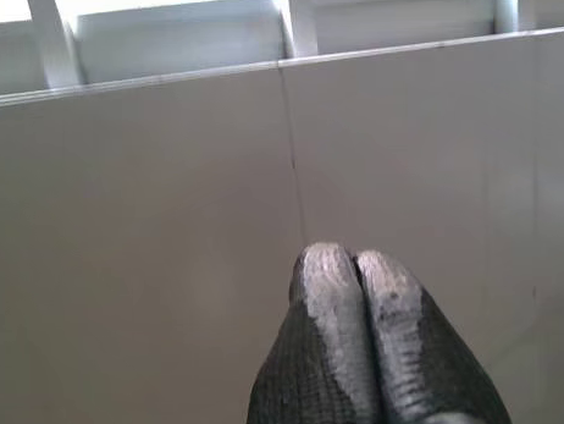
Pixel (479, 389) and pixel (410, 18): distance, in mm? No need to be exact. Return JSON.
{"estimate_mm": 383}
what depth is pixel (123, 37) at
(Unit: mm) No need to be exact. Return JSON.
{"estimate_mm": 352}
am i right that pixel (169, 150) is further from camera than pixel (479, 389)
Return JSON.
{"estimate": true}
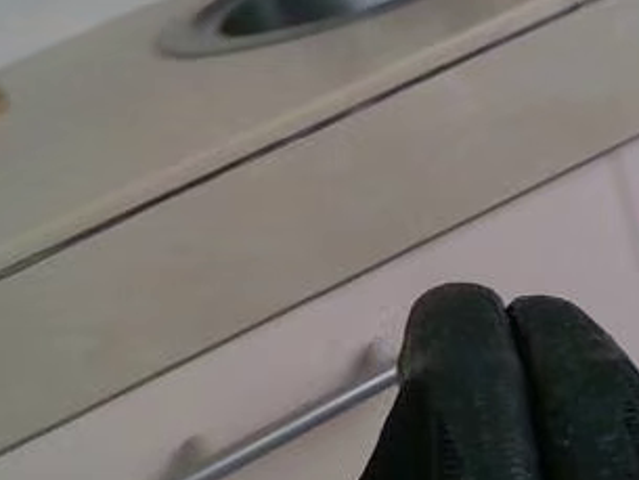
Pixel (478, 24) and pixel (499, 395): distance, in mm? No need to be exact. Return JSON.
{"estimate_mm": 308}
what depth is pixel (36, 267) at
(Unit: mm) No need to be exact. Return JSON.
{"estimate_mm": 342}
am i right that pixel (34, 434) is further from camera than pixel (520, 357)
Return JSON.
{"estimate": true}
